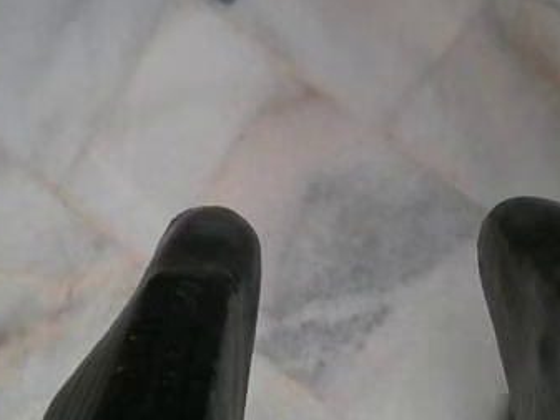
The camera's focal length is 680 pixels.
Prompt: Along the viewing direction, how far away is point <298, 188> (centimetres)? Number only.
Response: 68.7

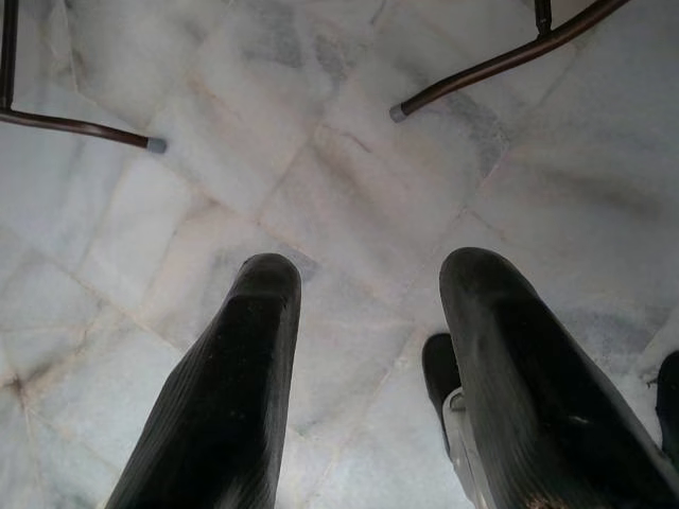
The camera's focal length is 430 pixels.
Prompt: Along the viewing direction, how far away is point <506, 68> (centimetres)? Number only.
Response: 55.4

